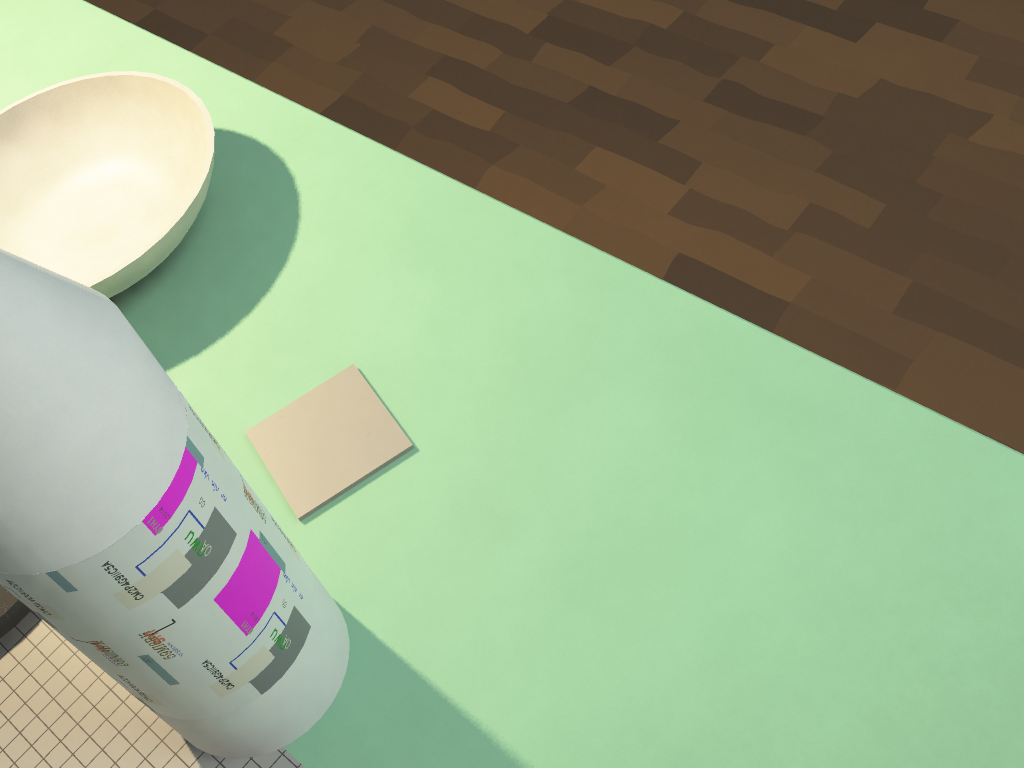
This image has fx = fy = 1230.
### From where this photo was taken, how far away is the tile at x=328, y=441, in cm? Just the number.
53.4

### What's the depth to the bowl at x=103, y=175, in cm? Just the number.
67.3

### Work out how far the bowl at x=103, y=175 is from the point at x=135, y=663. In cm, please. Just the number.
36.5

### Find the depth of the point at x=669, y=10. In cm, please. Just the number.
171.6

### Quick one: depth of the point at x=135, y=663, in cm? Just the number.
38.9

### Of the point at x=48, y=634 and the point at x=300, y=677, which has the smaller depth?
point at x=300, y=677

